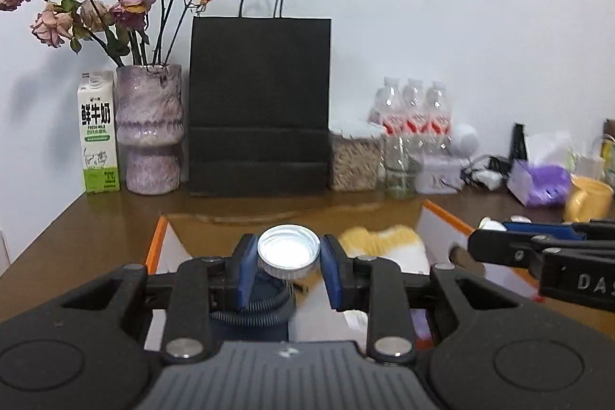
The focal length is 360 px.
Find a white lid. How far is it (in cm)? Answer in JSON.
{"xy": [289, 250], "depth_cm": 14.7}
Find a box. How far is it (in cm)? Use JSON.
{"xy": [446, 225], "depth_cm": 40.3}
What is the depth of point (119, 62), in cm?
59.3
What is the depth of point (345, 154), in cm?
68.7
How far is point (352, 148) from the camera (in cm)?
68.5
